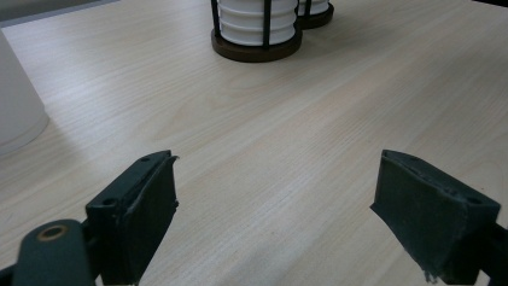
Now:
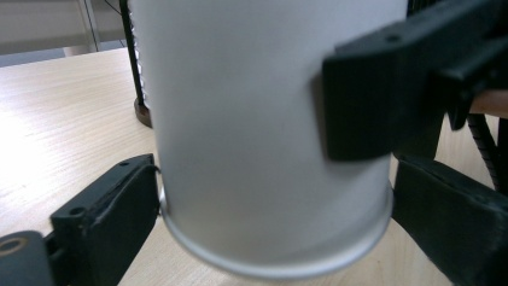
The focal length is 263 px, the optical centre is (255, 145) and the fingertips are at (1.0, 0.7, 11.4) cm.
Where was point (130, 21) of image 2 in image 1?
out of view
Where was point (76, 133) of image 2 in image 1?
[148, 69]
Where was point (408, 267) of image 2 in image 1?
out of view
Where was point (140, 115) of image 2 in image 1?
[217, 46]
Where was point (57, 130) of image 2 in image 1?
[128, 68]
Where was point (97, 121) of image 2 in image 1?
[169, 57]
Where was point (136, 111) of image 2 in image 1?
[213, 43]
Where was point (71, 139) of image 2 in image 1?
[143, 75]
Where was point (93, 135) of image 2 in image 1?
[167, 70]
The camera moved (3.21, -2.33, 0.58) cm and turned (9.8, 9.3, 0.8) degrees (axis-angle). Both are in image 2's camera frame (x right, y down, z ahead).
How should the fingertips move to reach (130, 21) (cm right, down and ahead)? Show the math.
Same point in image 1: out of view, so can't triangulate
Depth ≈ 22.8 cm
Right of the camera ≈ -10.9 cm
Down from the camera ≈ -10.9 cm
From the fingertips = (right, down, depth) - fingertips = (-10.9, -10.9, 22.8) - (1.0, 0.7, 11.4) = (-11.9, -11.6, 11.4) cm
Would the fingertips close on that exact spot? no
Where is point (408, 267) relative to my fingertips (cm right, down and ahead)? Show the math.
Same point in image 1: out of view, so can't triangulate
Depth ≈ 16.3 cm
Right of the camera ≈ 9.6 cm
Down from the camera ≈ 7.7 cm
From the fingertips = (right, down, depth) - fingertips = (9.6, 7.7, 16.3) - (1.0, 0.7, 11.4) = (8.6, 7.0, 4.9) cm
Would the fingertips close on that exact spot? no
